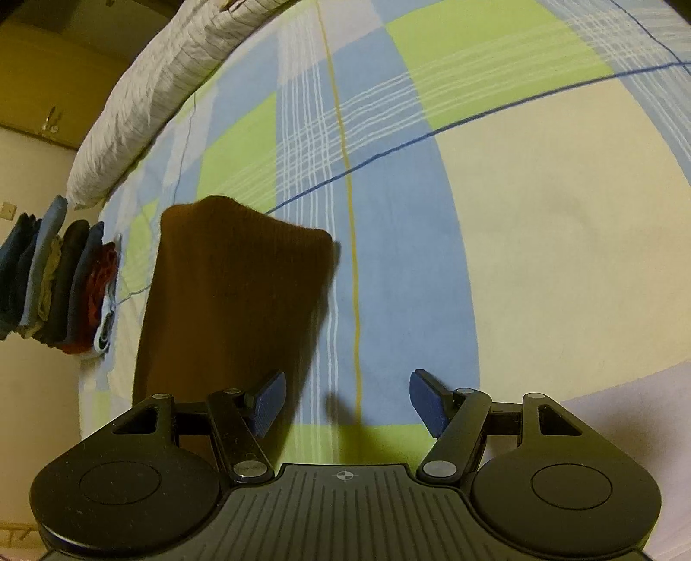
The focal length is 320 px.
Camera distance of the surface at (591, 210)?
126 millimeters.
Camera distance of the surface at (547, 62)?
143 millimeters.
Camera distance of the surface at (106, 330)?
506 millimeters.
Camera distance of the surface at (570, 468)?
49 millimeters.
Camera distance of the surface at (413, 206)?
191 millimeters.
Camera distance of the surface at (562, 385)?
123 millimeters.
